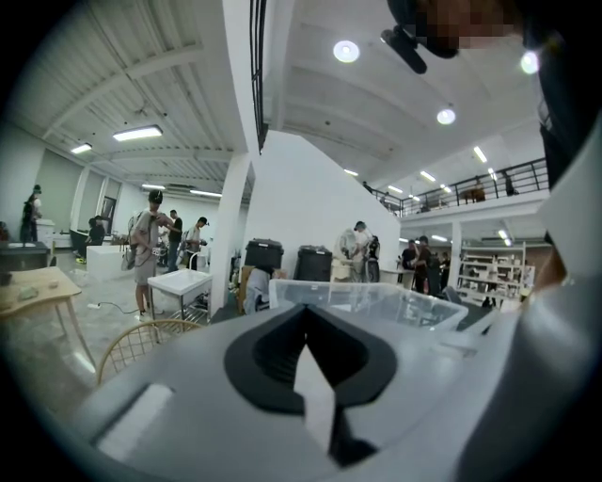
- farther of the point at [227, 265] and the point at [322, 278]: the point at [322, 278]
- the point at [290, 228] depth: 2.9 m
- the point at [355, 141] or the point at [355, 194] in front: the point at [355, 194]
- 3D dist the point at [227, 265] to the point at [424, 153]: 7.9 m
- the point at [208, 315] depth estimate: 1.6 m
